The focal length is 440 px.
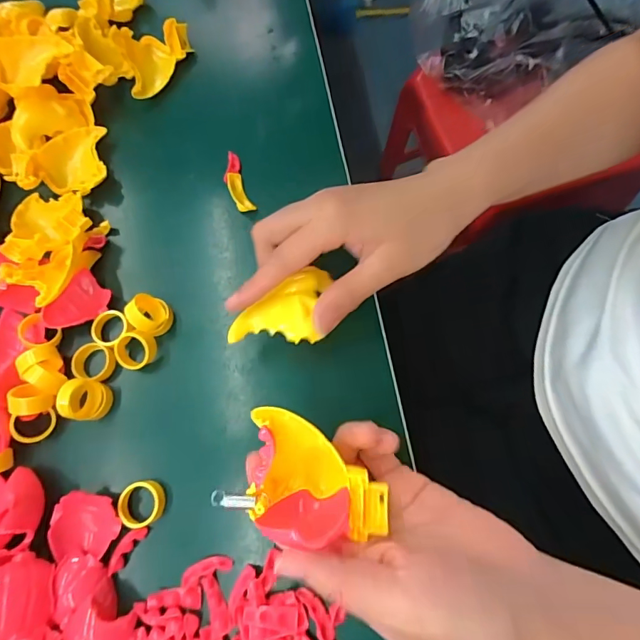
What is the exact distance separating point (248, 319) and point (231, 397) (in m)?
0.068

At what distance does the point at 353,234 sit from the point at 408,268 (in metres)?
0.038

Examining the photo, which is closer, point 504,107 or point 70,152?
point 70,152

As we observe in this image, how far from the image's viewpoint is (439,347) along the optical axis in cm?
42.8

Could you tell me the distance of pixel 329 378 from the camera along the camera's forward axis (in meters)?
0.294

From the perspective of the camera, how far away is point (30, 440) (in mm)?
278

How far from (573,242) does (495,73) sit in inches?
12.39

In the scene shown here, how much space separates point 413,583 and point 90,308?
260 millimetres

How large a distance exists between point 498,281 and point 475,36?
0.355 m

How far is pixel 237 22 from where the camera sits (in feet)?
1.279

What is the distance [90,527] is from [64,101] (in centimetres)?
32.3

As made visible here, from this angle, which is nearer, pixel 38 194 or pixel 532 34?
pixel 38 194

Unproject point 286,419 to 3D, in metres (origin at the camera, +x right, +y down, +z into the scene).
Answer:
(-0.016, 0.046, 0.209)

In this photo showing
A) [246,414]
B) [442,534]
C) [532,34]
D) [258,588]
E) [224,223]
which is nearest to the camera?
[442,534]

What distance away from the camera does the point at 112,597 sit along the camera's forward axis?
260 millimetres

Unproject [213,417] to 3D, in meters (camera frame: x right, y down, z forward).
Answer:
(-0.072, 0.064, 0.296)

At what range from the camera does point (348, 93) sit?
1.118 metres

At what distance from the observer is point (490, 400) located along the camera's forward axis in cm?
40.5

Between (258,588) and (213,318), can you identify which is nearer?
(258,588)

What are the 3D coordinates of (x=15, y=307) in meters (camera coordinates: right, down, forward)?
(-0.214, -0.010, 0.298)

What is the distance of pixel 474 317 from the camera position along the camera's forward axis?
0.420 meters

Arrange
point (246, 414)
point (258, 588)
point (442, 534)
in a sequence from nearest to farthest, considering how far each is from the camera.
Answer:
point (442, 534) → point (258, 588) → point (246, 414)

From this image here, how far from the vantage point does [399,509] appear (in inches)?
9.07
